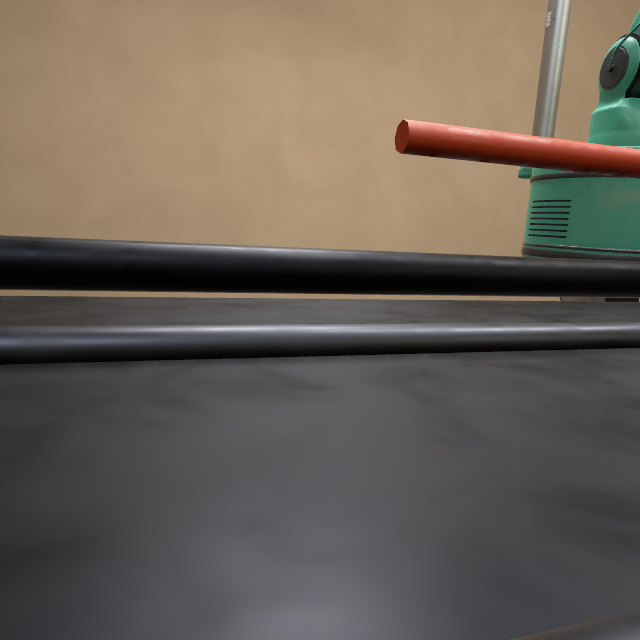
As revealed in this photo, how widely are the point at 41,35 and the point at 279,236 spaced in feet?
4.958

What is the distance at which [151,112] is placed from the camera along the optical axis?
2.737m

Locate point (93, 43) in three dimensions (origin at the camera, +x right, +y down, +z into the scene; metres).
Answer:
(-1.120, -1.367, 2.599)

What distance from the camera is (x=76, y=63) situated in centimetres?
259.3

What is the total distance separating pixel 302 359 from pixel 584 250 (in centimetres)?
94.0

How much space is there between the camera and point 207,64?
2775 millimetres

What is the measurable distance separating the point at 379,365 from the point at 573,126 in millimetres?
3896

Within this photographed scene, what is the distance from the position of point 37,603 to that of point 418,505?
0.089m

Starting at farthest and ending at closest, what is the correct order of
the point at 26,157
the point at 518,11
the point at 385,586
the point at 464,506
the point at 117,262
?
the point at 518,11 → the point at 26,157 → the point at 117,262 → the point at 464,506 → the point at 385,586

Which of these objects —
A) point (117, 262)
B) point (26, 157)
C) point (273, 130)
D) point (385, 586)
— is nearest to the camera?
point (385, 586)

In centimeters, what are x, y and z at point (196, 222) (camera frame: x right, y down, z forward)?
(-68.4, -54.0, 291.1)

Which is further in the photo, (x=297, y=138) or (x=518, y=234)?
(x=518, y=234)

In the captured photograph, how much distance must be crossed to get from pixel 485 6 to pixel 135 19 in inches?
80.43

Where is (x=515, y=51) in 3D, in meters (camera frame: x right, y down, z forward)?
(1.228, -1.687, 3.302)

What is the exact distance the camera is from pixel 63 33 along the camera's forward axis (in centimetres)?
255.3

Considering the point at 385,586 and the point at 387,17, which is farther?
the point at 387,17

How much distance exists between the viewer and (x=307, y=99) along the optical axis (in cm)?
296.8

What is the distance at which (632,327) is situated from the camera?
0.362m

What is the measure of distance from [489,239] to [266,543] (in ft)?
11.879

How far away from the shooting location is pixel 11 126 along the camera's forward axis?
2561mm

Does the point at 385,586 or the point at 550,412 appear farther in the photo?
the point at 550,412

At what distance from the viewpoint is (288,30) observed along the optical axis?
2866 mm

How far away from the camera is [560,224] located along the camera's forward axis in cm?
107.0
